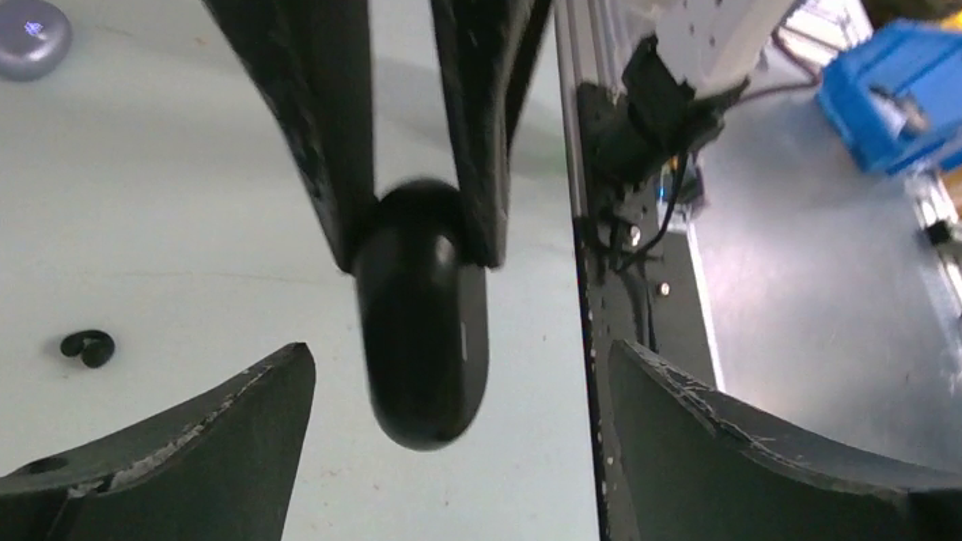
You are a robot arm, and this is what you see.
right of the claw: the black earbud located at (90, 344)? No
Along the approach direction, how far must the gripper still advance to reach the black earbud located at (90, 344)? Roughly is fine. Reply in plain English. About 4 in along the axis.
